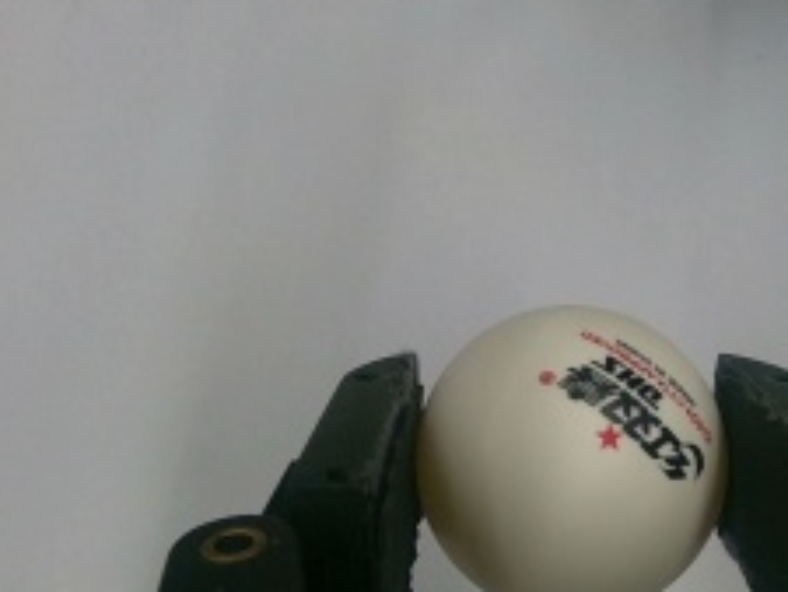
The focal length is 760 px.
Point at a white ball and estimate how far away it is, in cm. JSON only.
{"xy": [569, 429], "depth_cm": 7.1}
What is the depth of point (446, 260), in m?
0.265
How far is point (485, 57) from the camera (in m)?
0.288
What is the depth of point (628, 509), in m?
0.072
